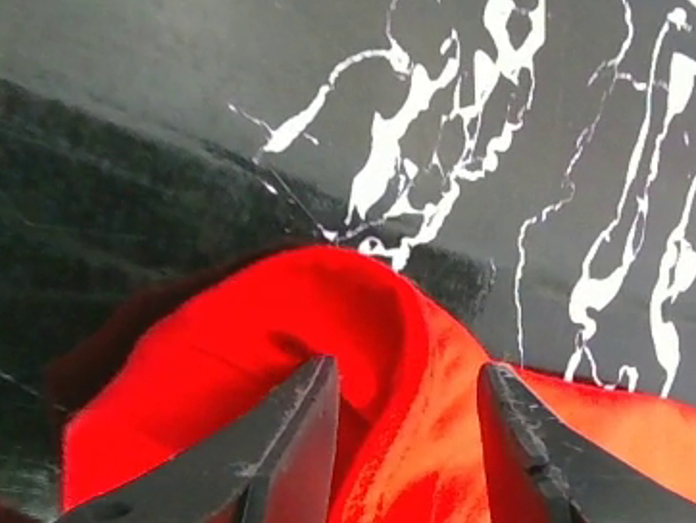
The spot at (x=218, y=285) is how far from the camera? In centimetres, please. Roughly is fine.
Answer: 16
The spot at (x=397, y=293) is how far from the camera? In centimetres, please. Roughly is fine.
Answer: 16
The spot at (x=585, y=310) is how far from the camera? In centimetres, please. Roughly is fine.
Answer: 22
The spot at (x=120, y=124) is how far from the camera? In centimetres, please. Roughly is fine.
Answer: 14
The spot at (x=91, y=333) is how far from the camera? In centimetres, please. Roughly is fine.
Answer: 15
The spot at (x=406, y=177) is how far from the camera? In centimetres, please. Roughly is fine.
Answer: 18
